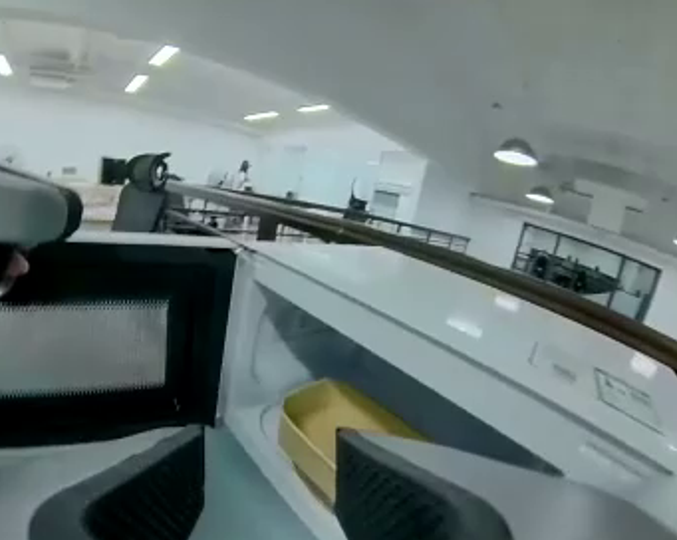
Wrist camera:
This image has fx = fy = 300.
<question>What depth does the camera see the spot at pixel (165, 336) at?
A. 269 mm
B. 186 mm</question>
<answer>A.</answer>
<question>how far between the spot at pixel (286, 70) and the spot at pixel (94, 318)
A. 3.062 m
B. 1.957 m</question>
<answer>A.</answer>
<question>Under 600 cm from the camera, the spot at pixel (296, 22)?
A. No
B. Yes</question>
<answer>B.</answer>
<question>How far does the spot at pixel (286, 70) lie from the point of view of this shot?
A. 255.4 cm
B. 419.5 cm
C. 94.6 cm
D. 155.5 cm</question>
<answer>A.</answer>
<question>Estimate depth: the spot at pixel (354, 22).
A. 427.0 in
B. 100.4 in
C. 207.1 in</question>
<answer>B.</answer>
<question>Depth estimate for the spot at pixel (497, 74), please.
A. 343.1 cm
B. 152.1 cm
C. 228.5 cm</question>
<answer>A.</answer>
